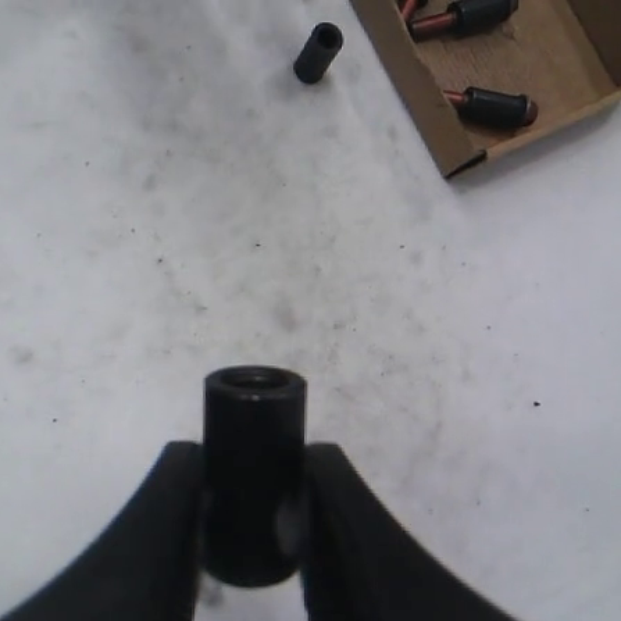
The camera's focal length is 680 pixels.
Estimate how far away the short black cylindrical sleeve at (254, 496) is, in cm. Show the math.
Real span ≈ 3.6 cm
Endpoints: (254, 366), (254, 586)
Span in pixels = 586 − 366 = 220 px
Distance from the camera = focal length × real span / span in pixels = 680 × 3.6 / 220 = 11.1 cm
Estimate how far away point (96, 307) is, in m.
0.341
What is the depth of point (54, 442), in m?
0.326
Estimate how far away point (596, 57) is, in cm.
44.7
